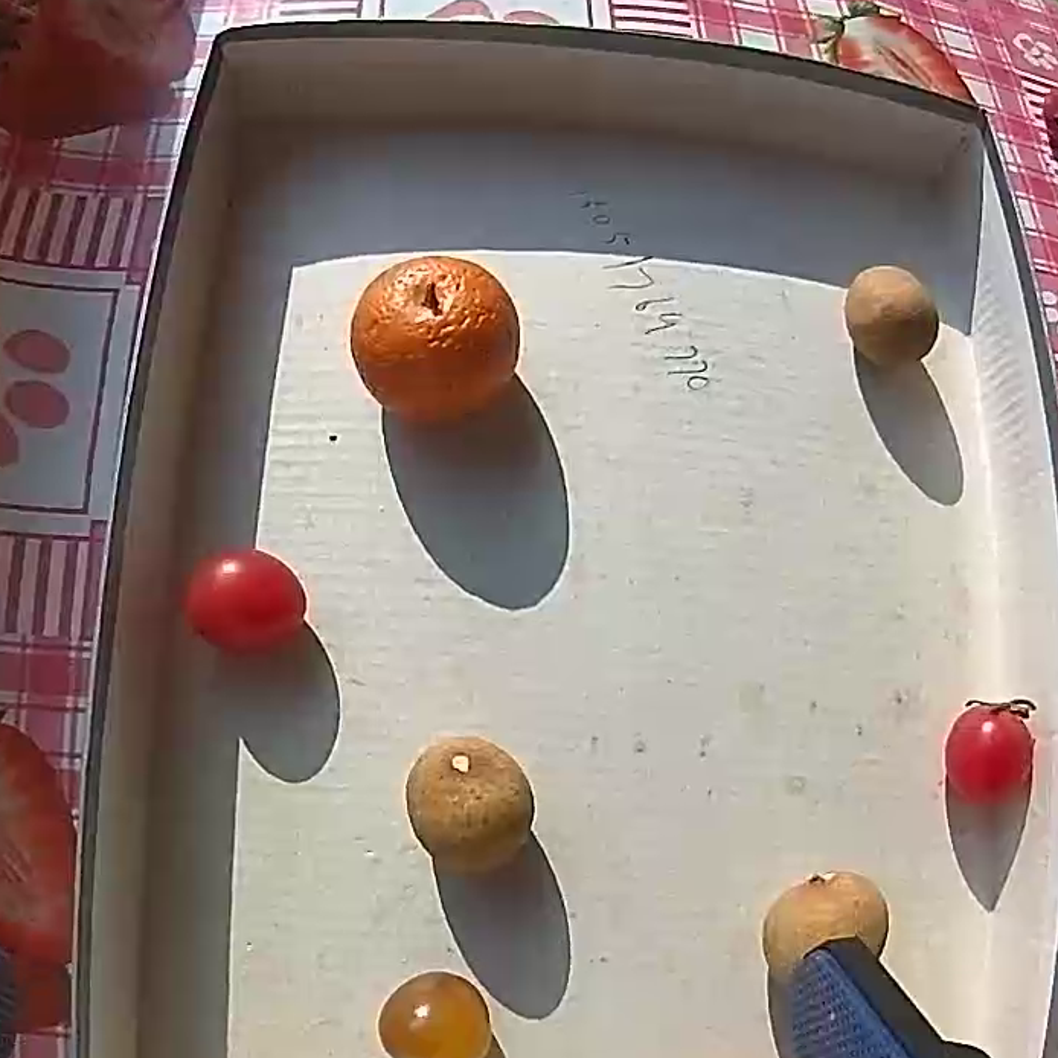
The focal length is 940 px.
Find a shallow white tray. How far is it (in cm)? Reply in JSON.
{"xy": [1026, 482], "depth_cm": 18.9}
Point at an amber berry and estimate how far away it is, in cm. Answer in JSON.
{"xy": [435, 1022], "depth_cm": 17.7}
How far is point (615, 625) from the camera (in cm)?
20.3
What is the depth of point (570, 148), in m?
0.220
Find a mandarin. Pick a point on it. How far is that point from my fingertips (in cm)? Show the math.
Where the fingertips would meet: pixel (399, 916), depth: about 13.1 cm
Mandarin: pixel (435, 336), depth: about 18.3 cm
Ahead = object depth - fingertip depth = 18.3 - 13.1 = 5.2 cm
Right of the fingertips: about 0.7 cm
Down from the fingertips: about -10.3 cm
Distance = sqrt(ahead^2 + right^2 + down^2) = sqrt(5.2^2 + 0.7^2 + (-10.3)^2) = 11.6 cm
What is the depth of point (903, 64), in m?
0.226
